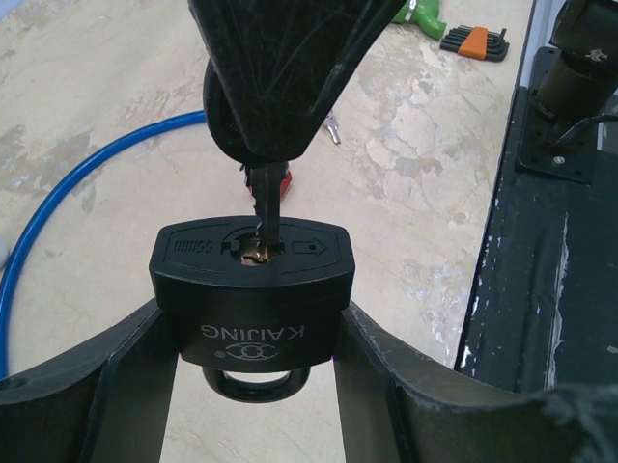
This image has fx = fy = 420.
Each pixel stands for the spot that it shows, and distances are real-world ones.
Question: Pixel 37,271 to pixel 610,158, how far? Round it.
Answer: 57cm

Question: How far back from the lens is pixel 381,180? Round it.
Answer: 43cm

Question: How far are pixel 85,153 and pixel 381,180 from each other? Round it.
Answer: 32cm

Question: Compute the depth difference, pixel 37,271 minus pixel 367,360. Round it.
Answer: 27cm

Question: distance camera pixel 404,197
Round it.
Answer: 42cm

Question: I'd like to know the distance between pixel 367,360 and pixel 404,197. Round it.
Answer: 34cm

Question: Between pixel 610,158 and pixel 47,62, which is nearer the lens?
Answer: pixel 610,158

Question: Range to pixel 85,153? Round it.
Answer: 44cm

